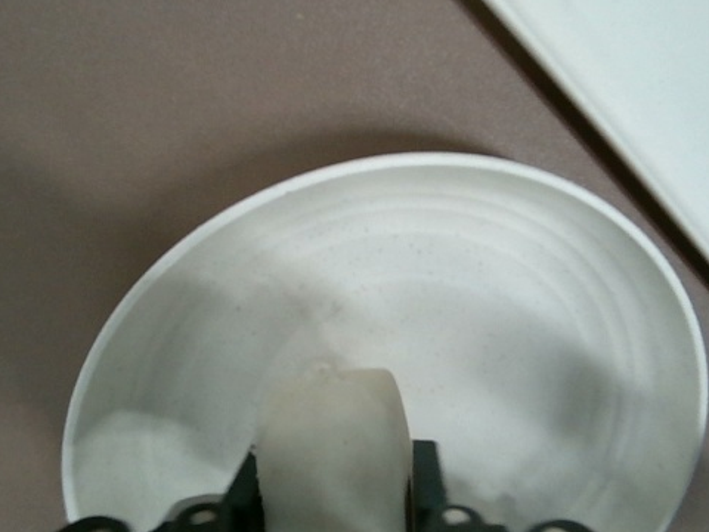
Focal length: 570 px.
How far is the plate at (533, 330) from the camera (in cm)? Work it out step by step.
Real span ≈ 18.5 cm
Opposite edges: (102, 331), (705, 365)
Span in the image = √((705 − 102)² + (365 − 331)²) = 604 px
Depth = focal length × real span / span in the image = 570 × 18.5 / 604 = 17.5 cm
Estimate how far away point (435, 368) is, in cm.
18.8
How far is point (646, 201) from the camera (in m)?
0.18
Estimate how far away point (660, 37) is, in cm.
16.3
